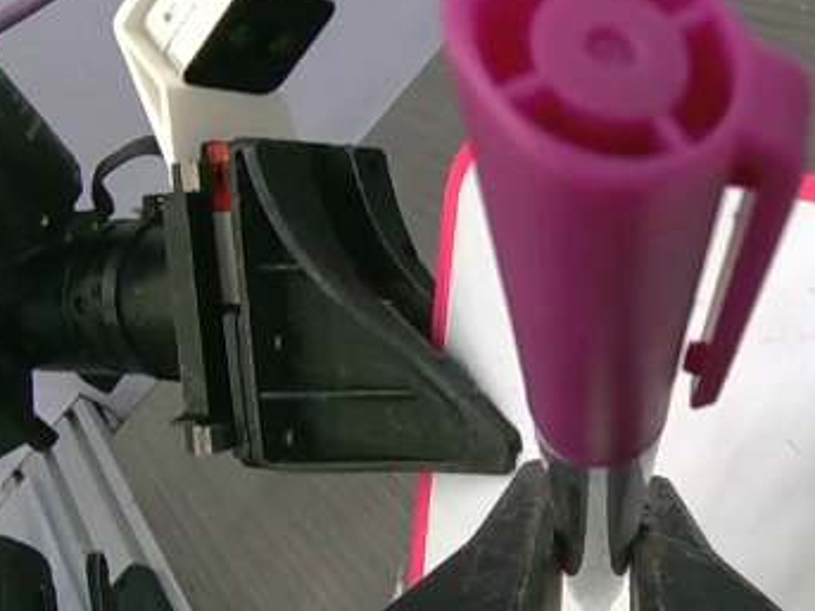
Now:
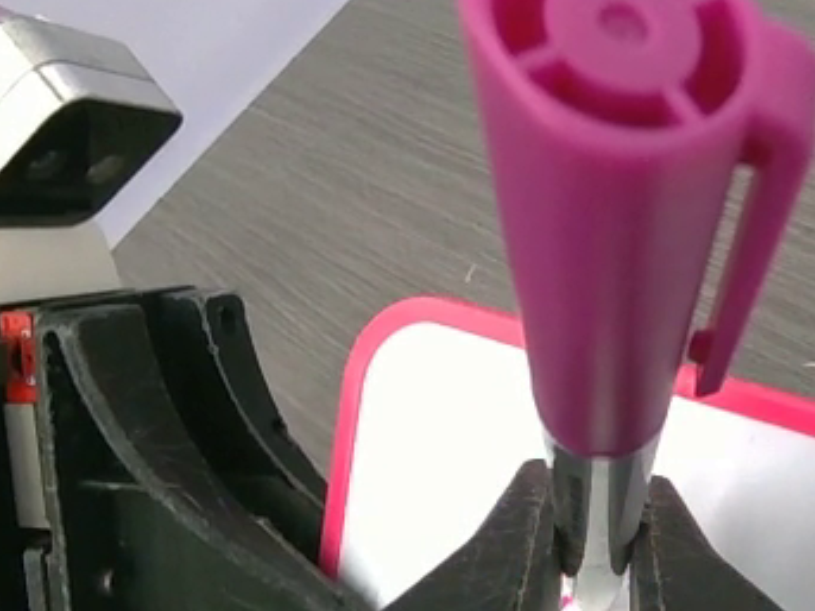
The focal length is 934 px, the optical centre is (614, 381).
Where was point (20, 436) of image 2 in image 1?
[222, 235]
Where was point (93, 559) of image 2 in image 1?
[270, 327]
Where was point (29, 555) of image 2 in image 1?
[227, 317]
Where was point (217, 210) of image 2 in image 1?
[399, 144]
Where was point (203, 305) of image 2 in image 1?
[353, 153]
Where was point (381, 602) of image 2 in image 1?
[472, 371]
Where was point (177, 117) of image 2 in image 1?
[330, 4]
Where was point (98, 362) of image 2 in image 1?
[269, 173]
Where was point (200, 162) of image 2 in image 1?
[388, 106]
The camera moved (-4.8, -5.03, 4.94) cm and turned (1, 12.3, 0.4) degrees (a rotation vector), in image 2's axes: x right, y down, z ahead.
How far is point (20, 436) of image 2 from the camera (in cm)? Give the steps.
In image 1: (222, 235)
Lens distortion: small
With the camera's turn undone = (222, 235) rotated by (-1, -12.3, -0.4) degrees = (-41, 238)
Disparity in y = 238 − 436 = -198 px
Pixels from centre = 238 − 381 = -143 px
Depth = (focal length × move down − pixels from centre × move ahead) ÷ disparity = (934 × (-5.03) − (-143) × 4.94) ÷ (-198) = (-4698.02 − (-706.42)) ÷ (-198) = -3991.6 ÷ (-198) = 20.2 cm
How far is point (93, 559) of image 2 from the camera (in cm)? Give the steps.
In image 1: (270, 327)
Lens distortion: small
With the camera's turn undone = (270, 327) rotated by (-1, -12.3, -0.4) degrees = (19, 342)
Disparity in y = 342 − 559 = -217 px
Pixels from centre = 342 − 381 = -39 px
Depth = (focal length × move down − pixels from centre × move ahead) ÷ disparity = (934 × (-5.03) − (-39) × 4.94) ÷ (-217) = (-4698.02 − (-192.66)) ÷ (-217) = -4505.36 ÷ (-217) = 20.8 cm
